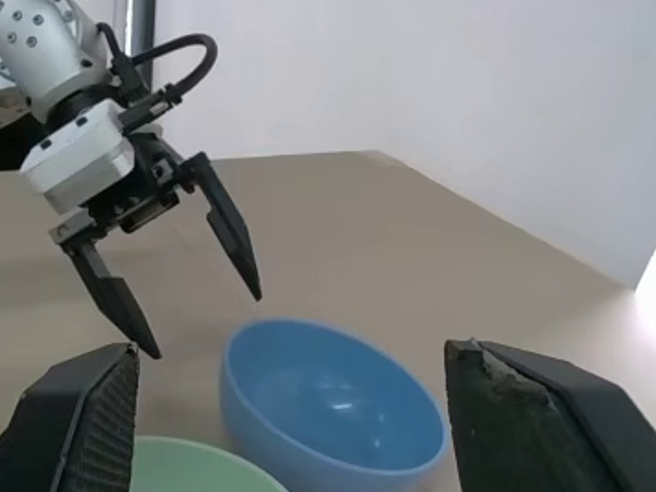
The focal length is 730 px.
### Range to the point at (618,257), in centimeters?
87.1 centimeters.

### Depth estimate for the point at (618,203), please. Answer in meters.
0.867 meters.

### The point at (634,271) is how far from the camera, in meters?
0.865 meters.

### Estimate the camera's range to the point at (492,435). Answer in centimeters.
8.7 centimeters.

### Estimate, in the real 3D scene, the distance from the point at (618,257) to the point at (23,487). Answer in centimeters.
88.4 centimeters.

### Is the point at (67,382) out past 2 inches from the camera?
Yes.

